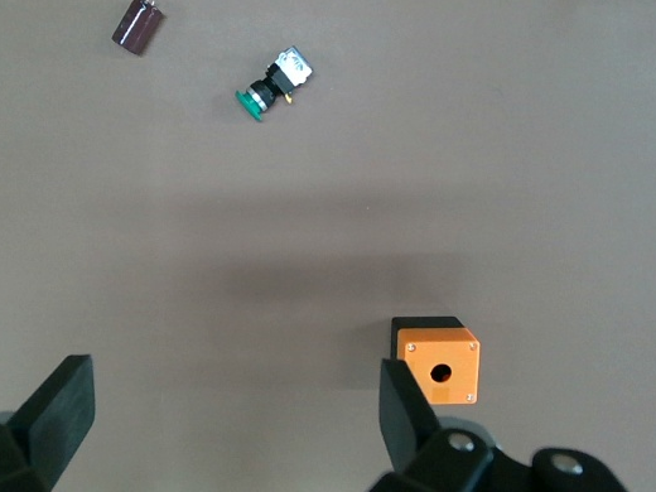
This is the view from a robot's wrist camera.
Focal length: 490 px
Relative to where the hand is now, is the orange box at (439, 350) left or right?
Right.
